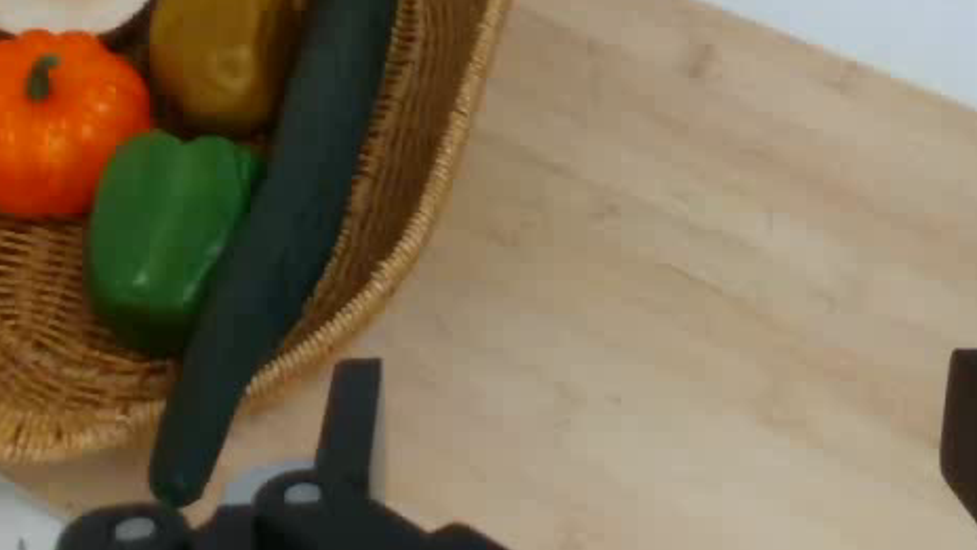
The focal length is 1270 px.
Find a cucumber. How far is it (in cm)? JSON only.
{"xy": [268, 272], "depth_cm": 44.5}
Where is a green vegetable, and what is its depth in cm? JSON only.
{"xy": [173, 199], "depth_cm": 48.4}
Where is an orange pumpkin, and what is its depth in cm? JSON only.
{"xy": [47, 104], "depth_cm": 52.1}
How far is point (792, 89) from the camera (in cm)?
59.6
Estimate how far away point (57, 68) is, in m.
0.531
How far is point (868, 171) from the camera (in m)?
0.572
